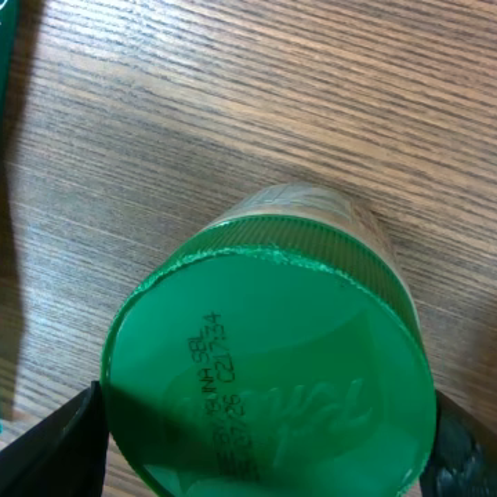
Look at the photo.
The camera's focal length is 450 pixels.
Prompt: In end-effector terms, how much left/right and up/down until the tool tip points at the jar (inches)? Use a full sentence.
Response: The sideways and vertical offset from the gripper's axis to the jar is 0.0 in to the right and 0.7 in up.

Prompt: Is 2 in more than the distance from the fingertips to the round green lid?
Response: Yes

